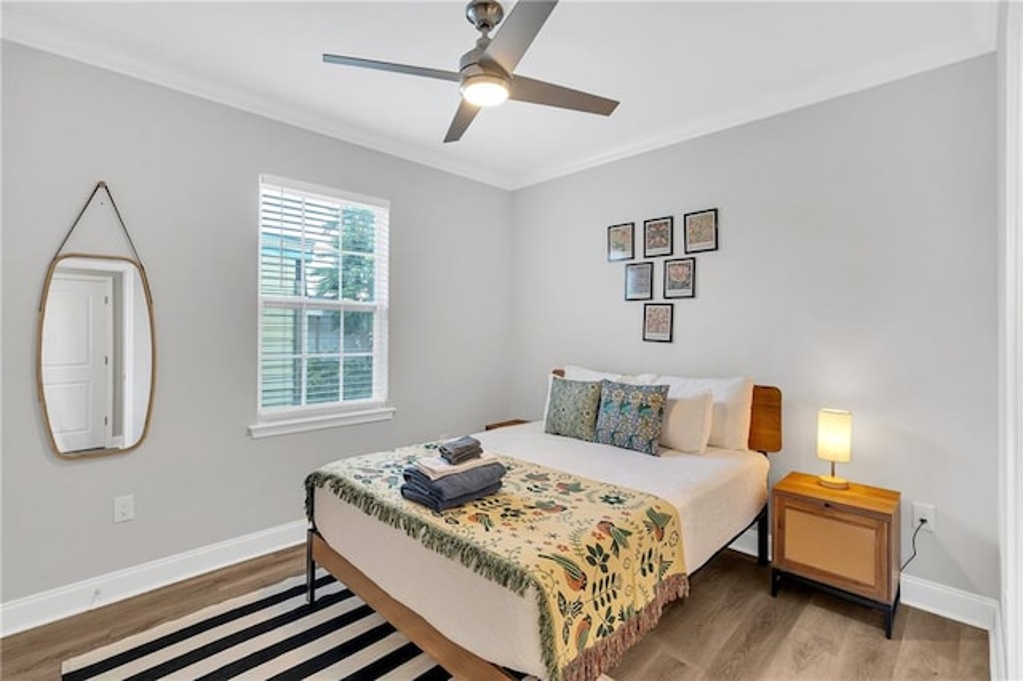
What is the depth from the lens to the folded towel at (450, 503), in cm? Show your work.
Edges: (400, 490), (498, 490)
True size across the line of sight ≈ 39.1 cm
Size in the image = 498 − 400 = 98 px
Focal length ≈ 490 px
Depth = focal length × true size / size in the image = 490 × 39.1 / 98 = 195.5 cm
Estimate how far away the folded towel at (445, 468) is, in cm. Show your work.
Edges: (416, 469), (499, 461)
True size across the line of sight ≈ 34.4 cm
Size in the image = √((499 − 416)² + (469 − 461)²) = 83 px
Depth = focal length × true size / size in the image = 490 × 34.4 / 83 = 203.1 cm
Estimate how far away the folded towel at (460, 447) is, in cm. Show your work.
Edges: (440, 454), (480, 442)
True size across the line of sight ≈ 18.5 cm
Size in the image = √((480 − 440)² + (454 − 442)²) = 42 px
Depth = focal length × true size / size in the image = 490 × 18.5 / 42 = 215.8 cm
